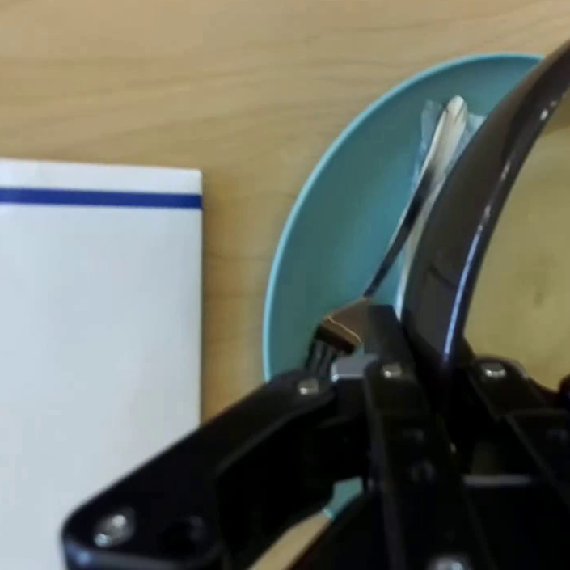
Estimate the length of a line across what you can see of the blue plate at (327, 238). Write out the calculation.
Real span: about 15.4 cm
Edge pixels: (263, 328), (469, 57)
Span in pixels = sqrt((469 - 263)^2 + (328 - 57)^2) = 340 px
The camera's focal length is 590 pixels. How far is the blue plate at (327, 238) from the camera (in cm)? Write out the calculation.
Depth = focal length * real span / span in pixels = 590 * 15.4 / 340 = 26.7 cm
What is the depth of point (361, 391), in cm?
12.4
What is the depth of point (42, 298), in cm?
23.1
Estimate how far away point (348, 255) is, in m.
0.270
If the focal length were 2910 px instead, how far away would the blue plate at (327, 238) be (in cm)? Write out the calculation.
Depth = focal length * real span / span in pixels = 2910 * 15.4 / 340 = 131.8 cm
